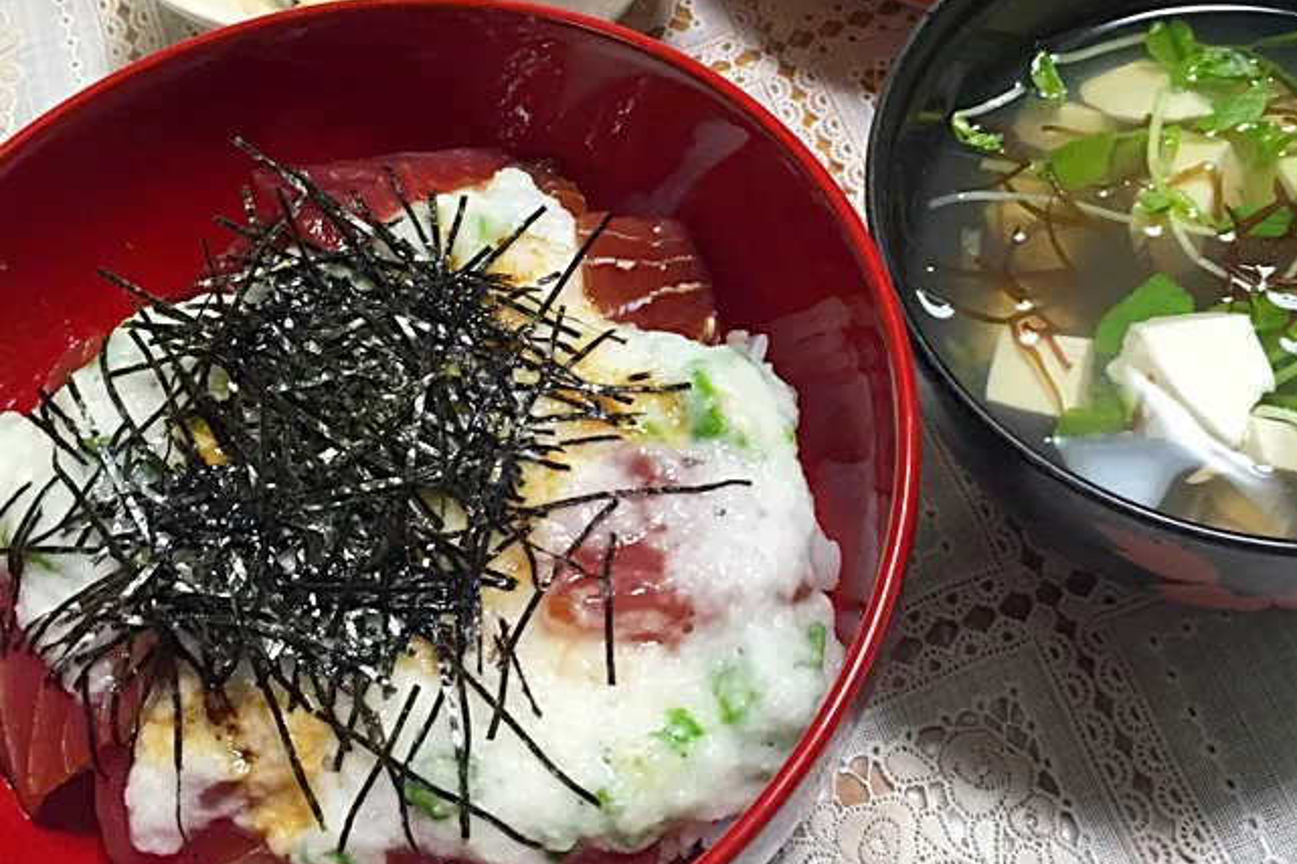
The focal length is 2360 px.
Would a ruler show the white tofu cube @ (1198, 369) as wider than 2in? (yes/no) No
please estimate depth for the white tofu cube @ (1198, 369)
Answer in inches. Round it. Around 15in
